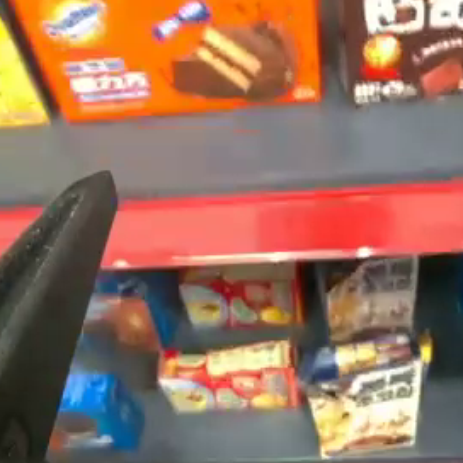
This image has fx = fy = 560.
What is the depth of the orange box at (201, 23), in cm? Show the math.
True size ≈ 16.7 cm
Endpoints: (30, 39), (314, 14)
Size in the image = √((314 − 30)² + (39 − 14)²) = 285 px
Distance from the camera = focal length × true size / size in the image = 560 × 16.7 / 285 = 32.8 cm
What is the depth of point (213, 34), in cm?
32.7
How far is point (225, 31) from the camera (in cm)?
32.6
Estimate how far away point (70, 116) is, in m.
0.36
